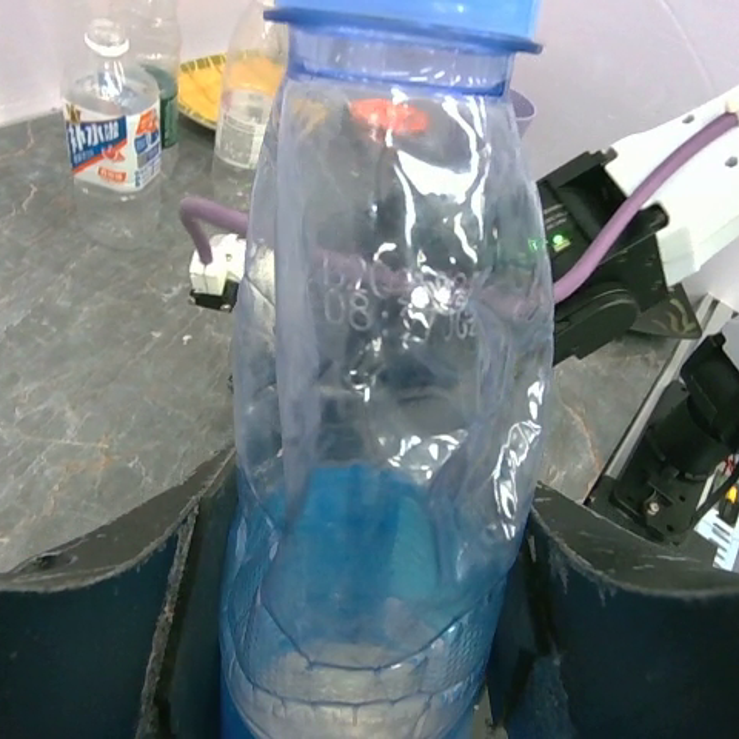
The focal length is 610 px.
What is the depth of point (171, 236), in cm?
60.2
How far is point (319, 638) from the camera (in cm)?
8.5
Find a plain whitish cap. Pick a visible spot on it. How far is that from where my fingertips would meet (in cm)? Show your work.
Where the fingertips would meet: at (364, 446), depth ≈ 14.9 cm
Plain whitish cap: at (107, 39), depth ≈ 45.2 cm
Ahead = object depth - fingertip depth = 45.2 - 14.9 = 30.3 cm
Right of the fingertips ≈ -19.8 cm
Down from the fingertips ≈ -27.0 cm
Distance = √(ahead² + right² + down²) = √(30.3² + (-19.8)² + (-27.0)²) = 45.2 cm
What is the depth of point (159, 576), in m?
0.069
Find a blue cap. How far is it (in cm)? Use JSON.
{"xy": [501, 22], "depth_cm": 7.1}
